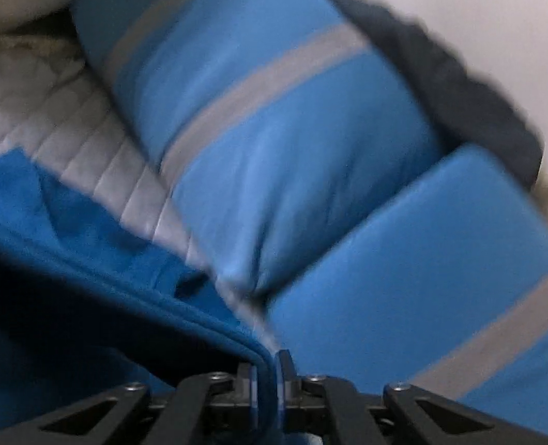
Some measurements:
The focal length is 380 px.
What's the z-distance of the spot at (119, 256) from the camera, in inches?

Around 14.3 inches.

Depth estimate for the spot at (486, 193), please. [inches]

Around 13.8 inches.

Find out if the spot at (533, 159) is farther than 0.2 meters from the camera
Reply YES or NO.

YES.

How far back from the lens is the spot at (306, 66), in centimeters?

Around 41.1 centimeters.

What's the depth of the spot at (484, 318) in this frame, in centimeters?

Around 32.2 centimeters.

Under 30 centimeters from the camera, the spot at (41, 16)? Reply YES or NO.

NO.

